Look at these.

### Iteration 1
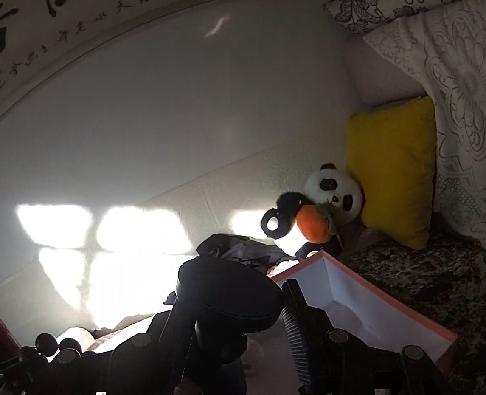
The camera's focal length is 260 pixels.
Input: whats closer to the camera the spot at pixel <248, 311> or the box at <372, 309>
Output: The spot at pixel <248, 311>.
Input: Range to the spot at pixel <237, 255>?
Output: 71.7 cm.
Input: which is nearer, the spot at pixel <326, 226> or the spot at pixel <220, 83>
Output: The spot at pixel <326, 226>.
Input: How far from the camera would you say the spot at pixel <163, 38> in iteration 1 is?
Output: 65.9 cm.

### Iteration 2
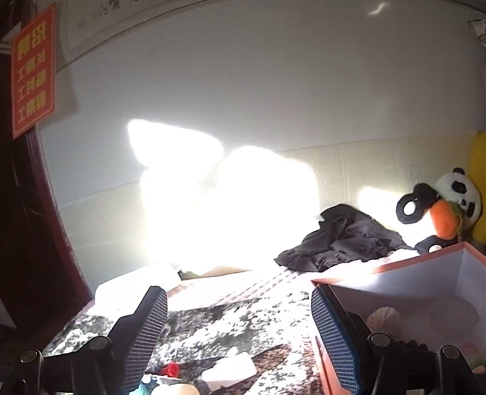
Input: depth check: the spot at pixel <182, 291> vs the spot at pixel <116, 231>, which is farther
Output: The spot at pixel <116, 231>.

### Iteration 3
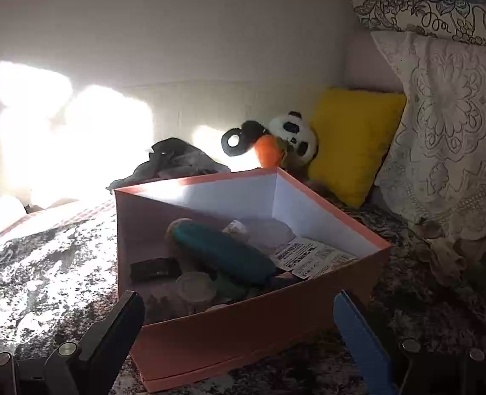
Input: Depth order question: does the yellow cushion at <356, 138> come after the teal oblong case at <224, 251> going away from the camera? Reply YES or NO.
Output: YES.
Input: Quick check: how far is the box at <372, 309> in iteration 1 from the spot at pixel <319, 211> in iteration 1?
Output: 29.2 cm.
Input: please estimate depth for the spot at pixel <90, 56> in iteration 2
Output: 68.2 cm.
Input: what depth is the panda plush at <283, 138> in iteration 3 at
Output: 74.2 cm.
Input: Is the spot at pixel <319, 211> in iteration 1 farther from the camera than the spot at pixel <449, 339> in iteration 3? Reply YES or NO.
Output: YES.
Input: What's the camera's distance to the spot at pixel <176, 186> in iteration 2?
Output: 75.8 cm.
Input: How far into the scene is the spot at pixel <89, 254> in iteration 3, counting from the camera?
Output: 42.7 cm.
